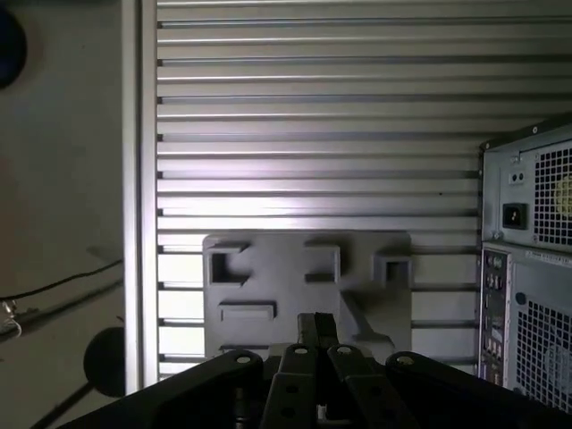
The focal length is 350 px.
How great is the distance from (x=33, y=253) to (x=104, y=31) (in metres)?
0.795

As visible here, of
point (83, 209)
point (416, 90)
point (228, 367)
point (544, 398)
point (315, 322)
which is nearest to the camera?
point (228, 367)

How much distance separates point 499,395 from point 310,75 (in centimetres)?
33.7

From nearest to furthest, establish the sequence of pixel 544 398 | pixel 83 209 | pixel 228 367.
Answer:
pixel 228 367 → pixel 544 398 → pixel 83 209

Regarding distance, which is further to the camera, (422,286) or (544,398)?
(422,286)

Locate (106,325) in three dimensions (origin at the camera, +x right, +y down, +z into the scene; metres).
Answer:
(-0.622, 0.372, 1.212)

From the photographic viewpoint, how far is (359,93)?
365 mm

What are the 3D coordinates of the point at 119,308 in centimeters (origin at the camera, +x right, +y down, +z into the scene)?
(-57.6, 31.2, 120.9)

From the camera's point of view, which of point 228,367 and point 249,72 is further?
point 249,72

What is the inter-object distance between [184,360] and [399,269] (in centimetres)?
24.8

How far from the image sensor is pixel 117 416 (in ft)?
0.272

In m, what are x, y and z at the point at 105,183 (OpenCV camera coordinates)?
(-0.617, -0.118, 1.193)

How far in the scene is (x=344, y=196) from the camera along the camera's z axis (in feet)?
1.214

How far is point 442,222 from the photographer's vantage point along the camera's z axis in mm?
367

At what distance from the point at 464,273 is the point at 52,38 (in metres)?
1.432

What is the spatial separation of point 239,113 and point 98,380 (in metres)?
1.207

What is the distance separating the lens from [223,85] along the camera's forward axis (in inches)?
14.57

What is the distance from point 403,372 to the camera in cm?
10.8

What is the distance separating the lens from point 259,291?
36.8 cm

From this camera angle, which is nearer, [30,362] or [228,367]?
[228,367]

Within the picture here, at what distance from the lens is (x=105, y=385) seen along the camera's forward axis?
1.190 m

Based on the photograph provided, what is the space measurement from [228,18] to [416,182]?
0.261 meters

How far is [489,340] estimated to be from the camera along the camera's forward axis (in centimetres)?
34.5
